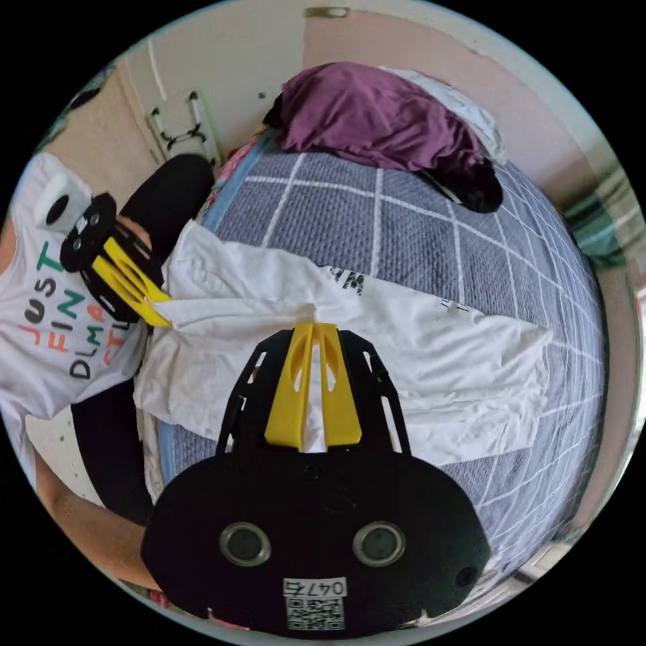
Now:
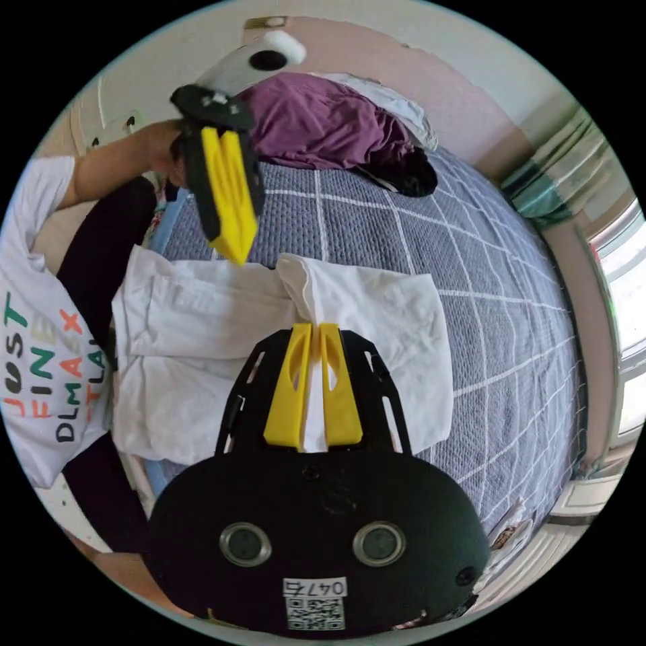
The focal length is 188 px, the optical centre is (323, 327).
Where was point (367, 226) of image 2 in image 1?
[424, 236]
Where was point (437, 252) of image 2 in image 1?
[491, 276]
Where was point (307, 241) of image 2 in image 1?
[359, 243]
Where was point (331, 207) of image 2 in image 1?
[389, 210]
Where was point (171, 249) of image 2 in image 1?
[223, 229]
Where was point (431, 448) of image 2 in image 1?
hidden
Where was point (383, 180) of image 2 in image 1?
[448, 189]
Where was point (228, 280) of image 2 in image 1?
[275, 270]
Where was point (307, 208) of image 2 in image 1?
[364, 208]
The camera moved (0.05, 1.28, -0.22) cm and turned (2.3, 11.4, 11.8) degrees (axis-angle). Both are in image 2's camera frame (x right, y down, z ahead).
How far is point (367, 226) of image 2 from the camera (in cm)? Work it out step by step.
In image 1: (424, 236)
Lens distortion: too large to triangulate
Depth ≈ 30.3 cm
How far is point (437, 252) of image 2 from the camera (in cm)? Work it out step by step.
In image 1: (491, 276)
Lens distortion: too large to triangulate
Depth ≈ 32.5 cm
